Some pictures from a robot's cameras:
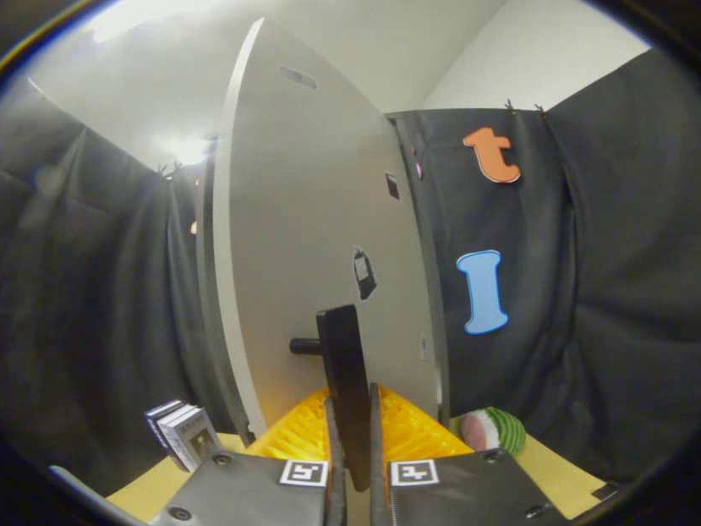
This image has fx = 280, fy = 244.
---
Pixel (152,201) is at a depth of 41 inches.
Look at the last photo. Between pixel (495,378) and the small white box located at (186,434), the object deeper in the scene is pixel (495,378).
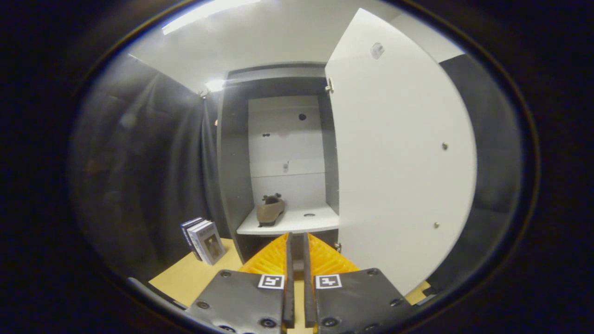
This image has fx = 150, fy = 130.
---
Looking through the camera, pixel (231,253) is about 28 inches away.
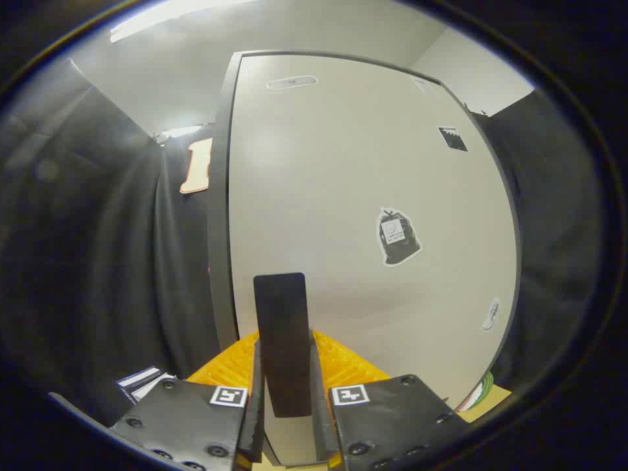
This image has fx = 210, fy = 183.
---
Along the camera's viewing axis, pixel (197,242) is 31 inches out.
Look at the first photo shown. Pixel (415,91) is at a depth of 76 inches.
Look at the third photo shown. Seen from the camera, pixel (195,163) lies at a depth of 33 inches.
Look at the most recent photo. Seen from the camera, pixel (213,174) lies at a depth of 6 inches.
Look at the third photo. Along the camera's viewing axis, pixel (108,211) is 22 inches out.
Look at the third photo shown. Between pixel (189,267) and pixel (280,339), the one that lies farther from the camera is pixel (189,267).
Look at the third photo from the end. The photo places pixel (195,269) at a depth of 43 inches.
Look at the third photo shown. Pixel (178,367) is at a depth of 25 inches.
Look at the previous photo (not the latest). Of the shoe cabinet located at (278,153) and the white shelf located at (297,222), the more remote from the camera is the shoe cabinet.
